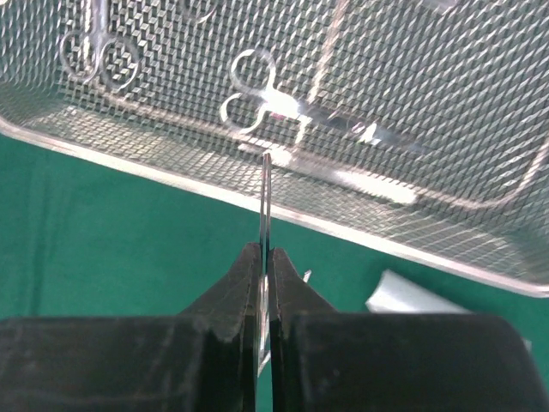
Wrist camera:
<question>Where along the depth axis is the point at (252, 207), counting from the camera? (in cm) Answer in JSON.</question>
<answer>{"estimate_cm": 20.4}</answer>
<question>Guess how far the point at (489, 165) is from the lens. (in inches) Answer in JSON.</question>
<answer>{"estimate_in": 9.5}</answer>
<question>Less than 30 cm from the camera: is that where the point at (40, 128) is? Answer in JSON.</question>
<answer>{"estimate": true}</answer>
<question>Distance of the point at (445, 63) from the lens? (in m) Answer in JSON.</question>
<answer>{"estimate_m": 0.224}</answer>
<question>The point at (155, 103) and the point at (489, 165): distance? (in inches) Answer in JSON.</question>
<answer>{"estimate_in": 8.9}</answer>
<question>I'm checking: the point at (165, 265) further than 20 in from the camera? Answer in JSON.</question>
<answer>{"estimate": false}</answer>
